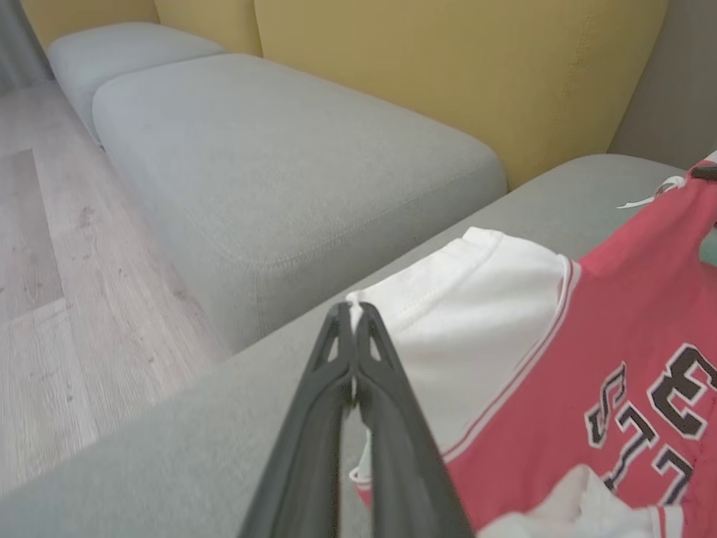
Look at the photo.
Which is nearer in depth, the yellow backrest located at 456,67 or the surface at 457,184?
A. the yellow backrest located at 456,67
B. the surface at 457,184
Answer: B
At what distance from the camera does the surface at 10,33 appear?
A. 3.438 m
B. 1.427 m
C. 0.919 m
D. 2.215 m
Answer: D
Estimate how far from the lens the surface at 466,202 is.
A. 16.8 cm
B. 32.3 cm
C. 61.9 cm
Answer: C
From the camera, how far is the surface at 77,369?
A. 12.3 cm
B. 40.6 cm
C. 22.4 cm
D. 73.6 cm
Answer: D
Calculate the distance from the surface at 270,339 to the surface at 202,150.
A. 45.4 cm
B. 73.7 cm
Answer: A
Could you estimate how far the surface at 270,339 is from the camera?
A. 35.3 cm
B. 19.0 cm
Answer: A
